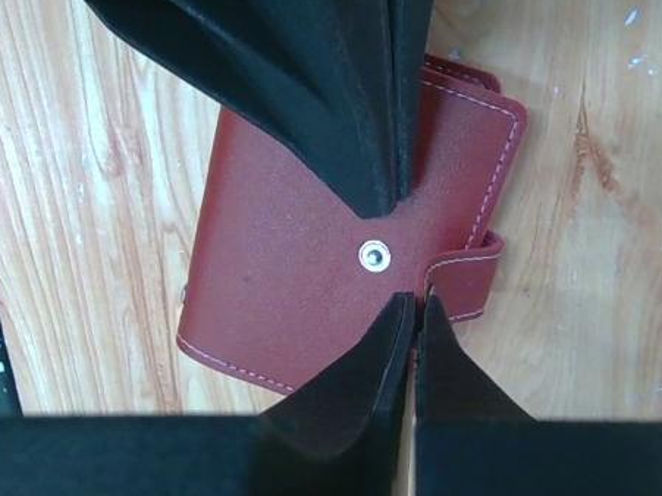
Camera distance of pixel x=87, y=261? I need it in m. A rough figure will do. 0.23 meters
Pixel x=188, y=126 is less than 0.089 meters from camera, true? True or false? false
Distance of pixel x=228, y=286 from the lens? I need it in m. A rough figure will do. 0.19 meters
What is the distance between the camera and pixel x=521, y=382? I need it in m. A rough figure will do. 0.19 meters
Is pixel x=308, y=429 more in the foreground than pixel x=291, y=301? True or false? true
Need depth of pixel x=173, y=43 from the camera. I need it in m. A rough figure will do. 0.14 meters
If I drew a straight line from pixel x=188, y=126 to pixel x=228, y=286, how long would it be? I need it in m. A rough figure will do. 0.05 meters
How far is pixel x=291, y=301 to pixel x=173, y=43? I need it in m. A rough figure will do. 0.08 meters
